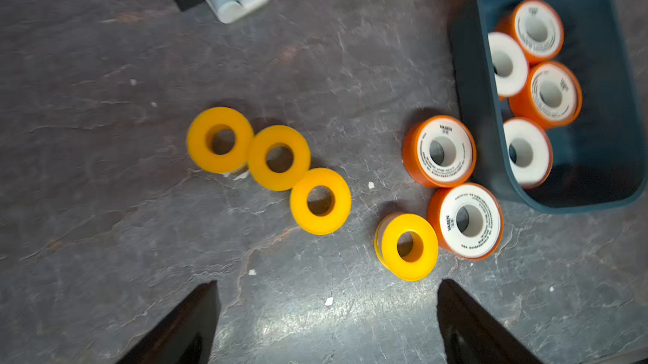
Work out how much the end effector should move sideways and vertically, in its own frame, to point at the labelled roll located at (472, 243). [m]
0.148 meters to the right, then 0.109 meters down
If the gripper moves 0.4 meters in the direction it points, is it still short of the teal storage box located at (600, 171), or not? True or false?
false
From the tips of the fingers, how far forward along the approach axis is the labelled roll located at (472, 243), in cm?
12.9 centimeters
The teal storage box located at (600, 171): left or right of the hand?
right
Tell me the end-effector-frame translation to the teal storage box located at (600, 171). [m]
0.306 meters to the right, then 0.063 meters down, then 0.182 meters forward
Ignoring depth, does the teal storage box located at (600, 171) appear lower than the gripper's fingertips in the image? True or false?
false
